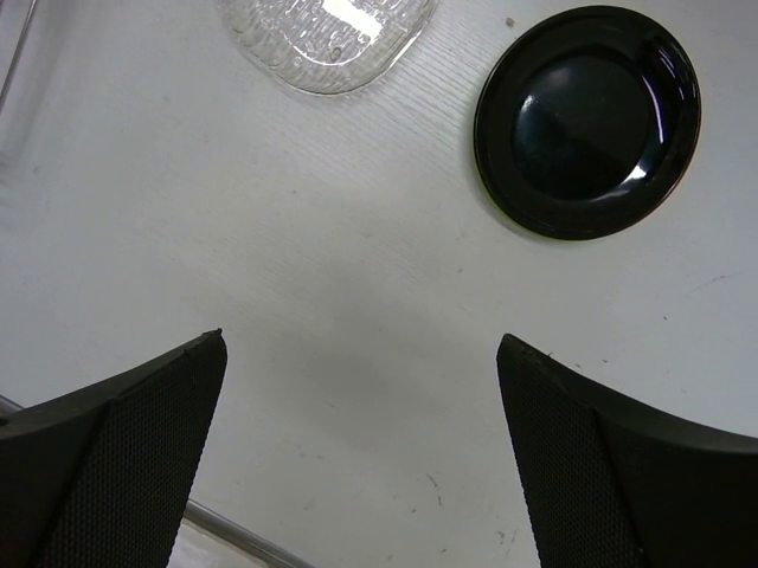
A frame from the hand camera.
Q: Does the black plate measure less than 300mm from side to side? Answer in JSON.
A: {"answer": true}
